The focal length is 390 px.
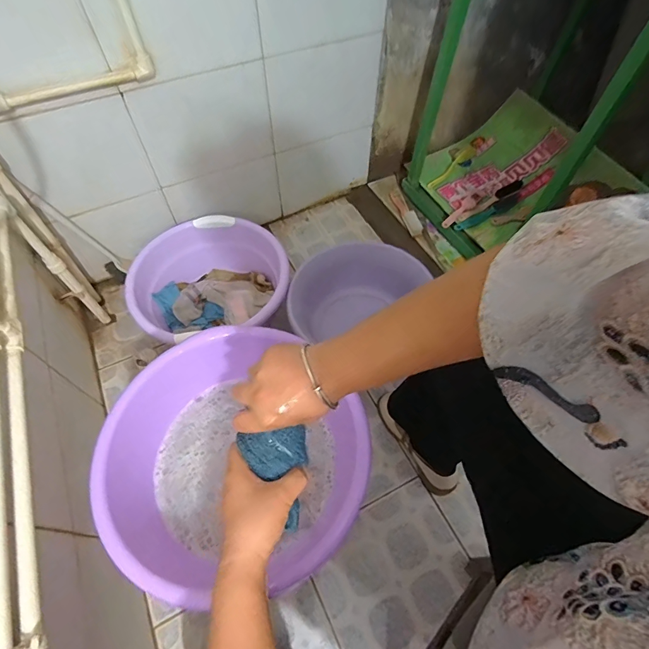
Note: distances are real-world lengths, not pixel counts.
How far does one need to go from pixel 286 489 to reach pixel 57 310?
827 mm

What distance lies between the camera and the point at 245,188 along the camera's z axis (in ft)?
3.743

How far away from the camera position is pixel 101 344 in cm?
103.3

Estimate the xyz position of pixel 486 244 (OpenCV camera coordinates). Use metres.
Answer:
(0.464, -0.231, 1.123)

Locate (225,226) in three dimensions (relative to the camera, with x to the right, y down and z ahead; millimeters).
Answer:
(-264, -260, 1047)

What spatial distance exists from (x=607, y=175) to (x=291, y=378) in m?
1.174

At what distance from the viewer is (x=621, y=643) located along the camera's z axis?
0.692 ft

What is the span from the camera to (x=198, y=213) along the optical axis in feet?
3.639

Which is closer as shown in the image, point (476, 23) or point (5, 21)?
point (5, 21)

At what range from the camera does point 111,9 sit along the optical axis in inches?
27.76

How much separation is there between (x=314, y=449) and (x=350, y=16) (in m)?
1.000

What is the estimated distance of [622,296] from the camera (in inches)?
9.10

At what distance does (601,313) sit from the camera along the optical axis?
241mm

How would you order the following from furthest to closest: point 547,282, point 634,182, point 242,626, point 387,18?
1. point 634,182
2. point 387,18
3. point 242,626
4. point 547,282

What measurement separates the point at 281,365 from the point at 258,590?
18.9 cm

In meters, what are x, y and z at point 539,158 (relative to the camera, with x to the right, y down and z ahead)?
(0.651, -0.502, 1.187)

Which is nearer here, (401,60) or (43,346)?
(43,346)

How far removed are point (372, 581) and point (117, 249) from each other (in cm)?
101.6

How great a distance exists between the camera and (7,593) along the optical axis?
414mm

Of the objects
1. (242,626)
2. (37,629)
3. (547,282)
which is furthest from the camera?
(37,629)

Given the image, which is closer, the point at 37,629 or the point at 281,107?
the point at 37,629

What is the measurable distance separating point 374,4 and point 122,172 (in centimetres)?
71.8

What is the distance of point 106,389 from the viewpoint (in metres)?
0.955
